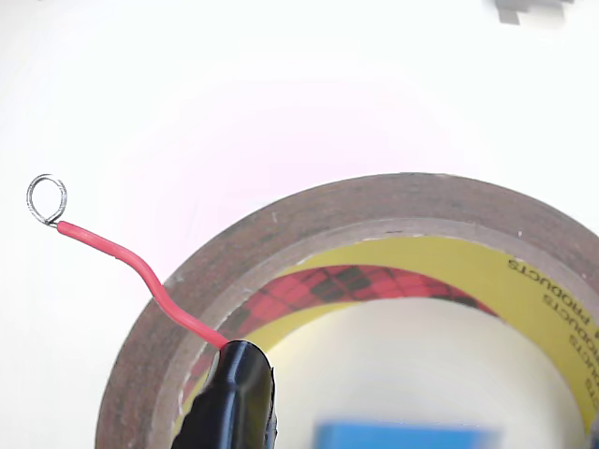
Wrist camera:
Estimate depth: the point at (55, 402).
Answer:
22.9 cm
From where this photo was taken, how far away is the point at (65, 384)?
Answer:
23.3 cm
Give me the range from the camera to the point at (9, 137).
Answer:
30.1 cm
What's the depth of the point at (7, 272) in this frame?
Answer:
26.1 cm
